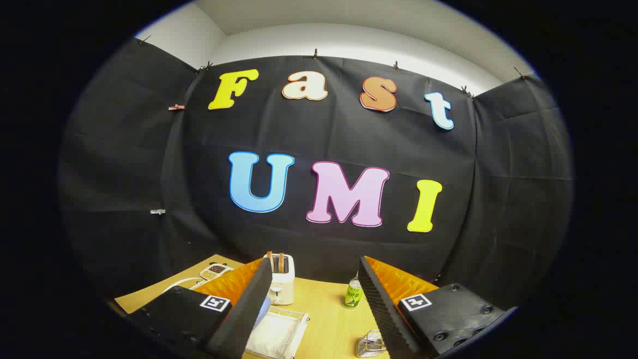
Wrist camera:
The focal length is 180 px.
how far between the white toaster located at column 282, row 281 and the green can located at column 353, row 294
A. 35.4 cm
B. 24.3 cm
B.
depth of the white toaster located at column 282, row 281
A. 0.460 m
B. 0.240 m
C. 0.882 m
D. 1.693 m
A.
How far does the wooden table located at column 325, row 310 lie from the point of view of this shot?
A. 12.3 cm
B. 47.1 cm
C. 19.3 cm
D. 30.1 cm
B.
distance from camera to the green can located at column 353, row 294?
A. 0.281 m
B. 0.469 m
B.
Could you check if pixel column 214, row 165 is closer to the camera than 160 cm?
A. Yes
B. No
A.
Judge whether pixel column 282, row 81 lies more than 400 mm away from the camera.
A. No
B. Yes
B.
